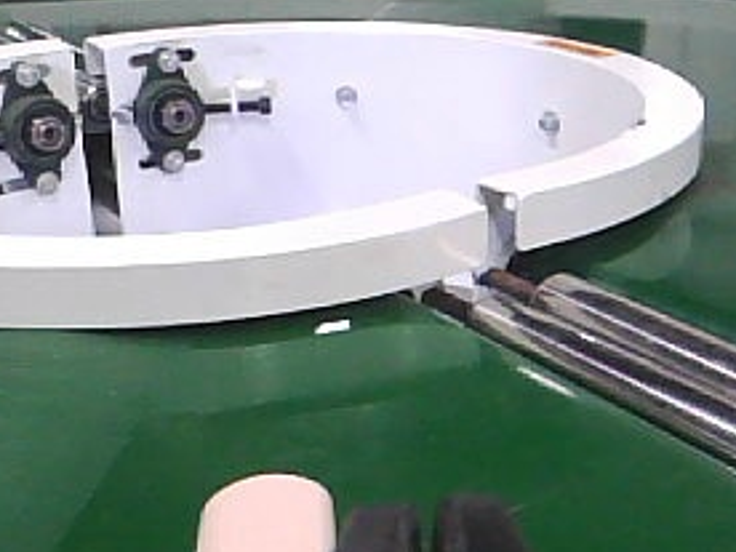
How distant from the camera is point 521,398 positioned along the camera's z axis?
556mm

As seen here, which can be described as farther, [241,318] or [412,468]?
[241,318]

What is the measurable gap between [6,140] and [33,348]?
47.5 centimetres

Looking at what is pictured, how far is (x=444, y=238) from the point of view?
658mm

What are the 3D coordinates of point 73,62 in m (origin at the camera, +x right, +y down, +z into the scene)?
(-0.237, -0.173, 1.083)

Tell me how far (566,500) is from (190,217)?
74.4 cm

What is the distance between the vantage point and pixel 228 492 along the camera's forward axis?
1.255 feet

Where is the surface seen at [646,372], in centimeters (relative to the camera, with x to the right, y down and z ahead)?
(12.3, 4.2, 57.7)

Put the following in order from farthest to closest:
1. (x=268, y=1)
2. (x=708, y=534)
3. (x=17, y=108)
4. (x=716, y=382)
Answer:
(x=268, y=1)
(x=17, y=108)
(x=716, y=382)
(x=708, y=534)

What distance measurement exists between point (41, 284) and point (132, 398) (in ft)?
0.281

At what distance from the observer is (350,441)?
1.726ft

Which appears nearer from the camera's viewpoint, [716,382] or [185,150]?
[716,382]

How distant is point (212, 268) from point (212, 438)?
0.360ft

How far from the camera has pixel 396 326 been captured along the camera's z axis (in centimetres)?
62.9

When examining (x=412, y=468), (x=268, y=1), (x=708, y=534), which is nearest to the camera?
(x=708, y=534)

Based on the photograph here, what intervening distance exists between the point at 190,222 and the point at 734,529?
78.6cm

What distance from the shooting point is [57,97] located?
3.528 feet

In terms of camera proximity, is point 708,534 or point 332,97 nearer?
point 708,534

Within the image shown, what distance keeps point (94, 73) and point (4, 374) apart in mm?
556

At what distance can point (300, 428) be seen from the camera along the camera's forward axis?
0.536 m

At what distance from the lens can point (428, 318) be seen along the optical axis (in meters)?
0.635

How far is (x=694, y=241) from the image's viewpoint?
0.741m

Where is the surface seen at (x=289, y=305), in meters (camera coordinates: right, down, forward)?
(-0.037, 0.014, 0.630)
